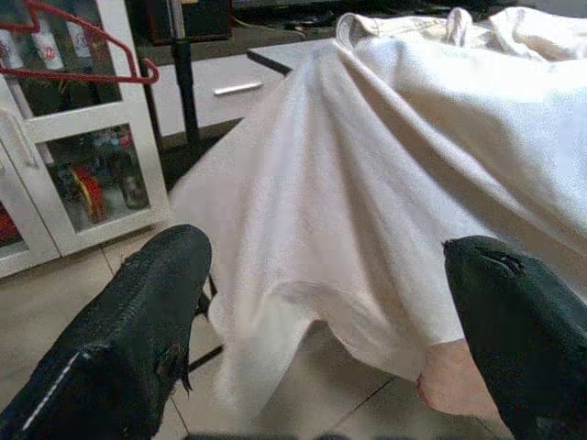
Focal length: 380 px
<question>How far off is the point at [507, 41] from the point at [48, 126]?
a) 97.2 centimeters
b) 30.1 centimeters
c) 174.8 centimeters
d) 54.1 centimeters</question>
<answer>a</answer>
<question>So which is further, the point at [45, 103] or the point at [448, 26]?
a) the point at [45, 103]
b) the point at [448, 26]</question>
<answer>a</answer>
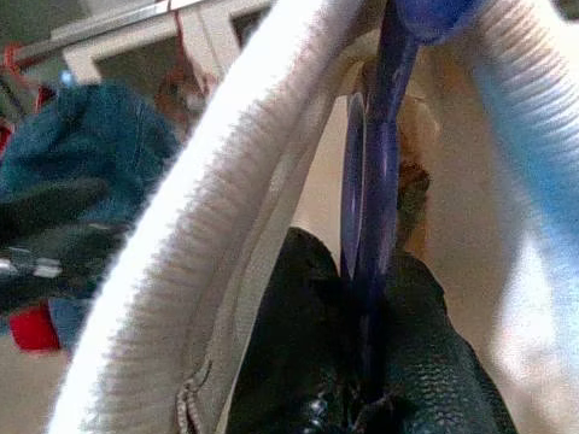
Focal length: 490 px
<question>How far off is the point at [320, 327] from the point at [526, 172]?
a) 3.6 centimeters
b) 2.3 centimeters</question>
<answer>a</answer>
